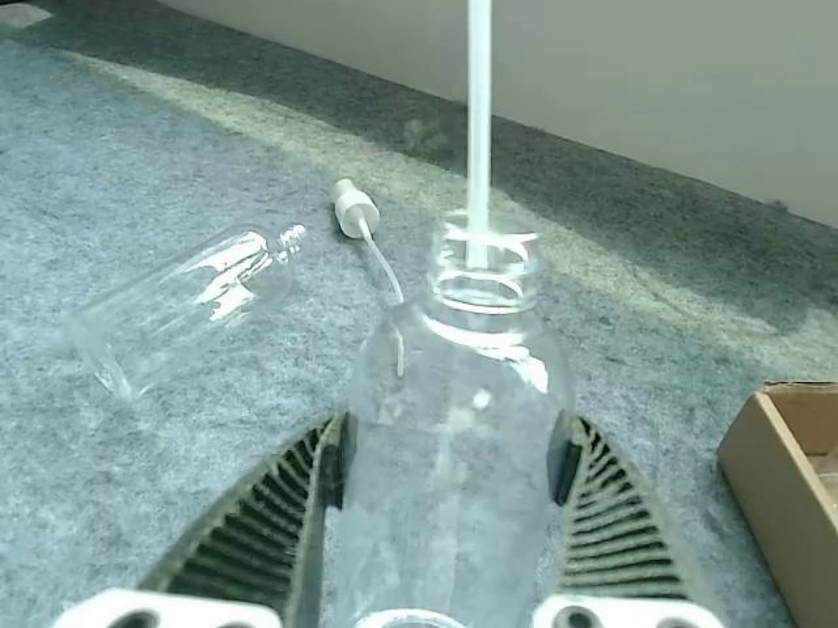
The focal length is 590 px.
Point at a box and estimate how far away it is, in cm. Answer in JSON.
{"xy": [786, 484], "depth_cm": 20.2}
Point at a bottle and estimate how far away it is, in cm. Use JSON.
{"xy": [452, 420], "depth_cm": 11.1}
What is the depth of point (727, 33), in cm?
36.5
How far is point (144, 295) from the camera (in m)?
0.287
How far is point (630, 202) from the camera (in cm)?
39.3
